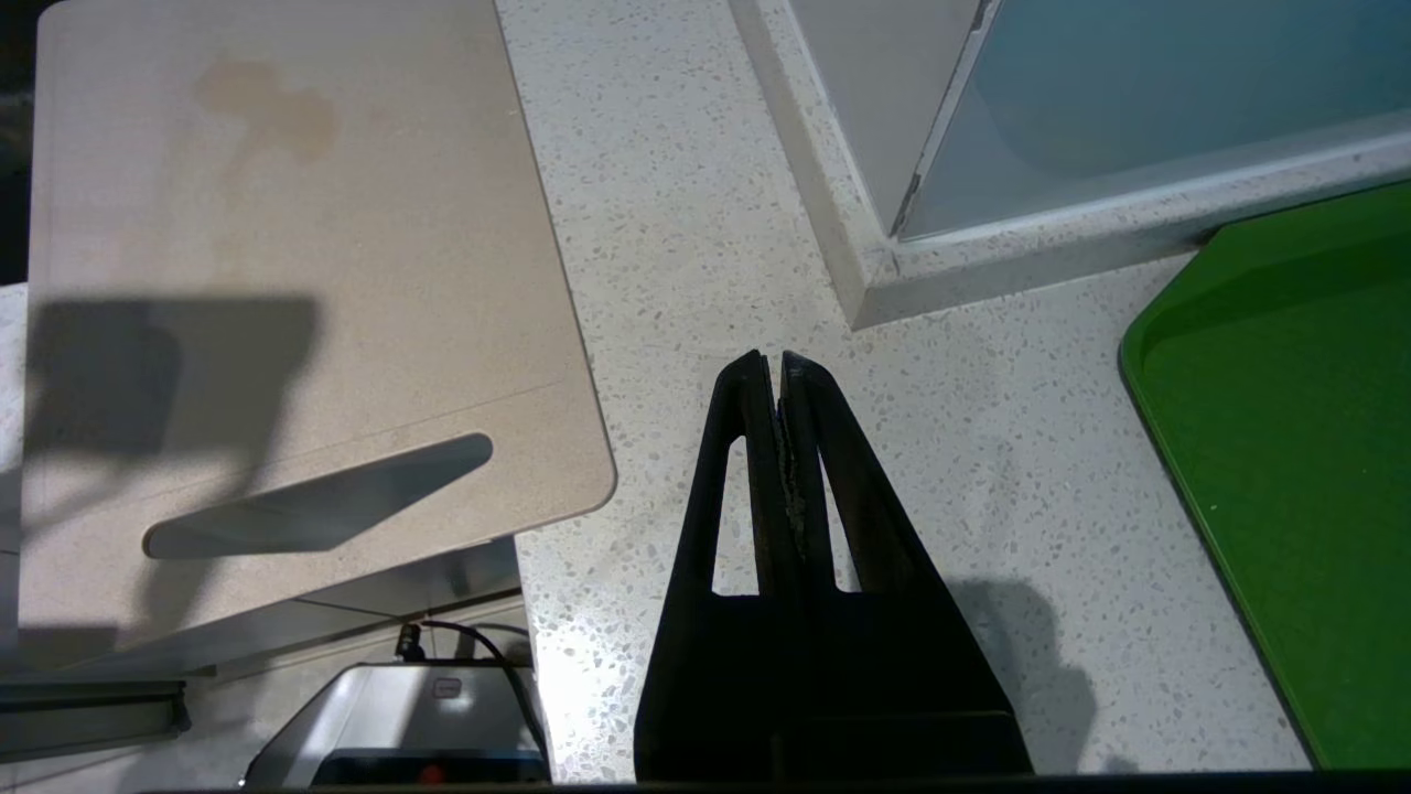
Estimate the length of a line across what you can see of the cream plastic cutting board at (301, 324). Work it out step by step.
Actual size ≈ 26.9 cm
Edge pixels: (30, 324), (575, 324)
Size in the image = 575 - 30 = 545 px
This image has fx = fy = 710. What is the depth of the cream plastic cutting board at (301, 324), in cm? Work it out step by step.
Distance = focal length × actual size / size in the image = 710 × 26.9 / 545 = 35.0 cm
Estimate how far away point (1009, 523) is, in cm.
30.3
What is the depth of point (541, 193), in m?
0.365
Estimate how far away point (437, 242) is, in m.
0.356
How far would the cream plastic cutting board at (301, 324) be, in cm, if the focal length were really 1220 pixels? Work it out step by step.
Distance = focal length × actual size / size in the image = 1220 × 26.9 / 545 = 60.2 cm
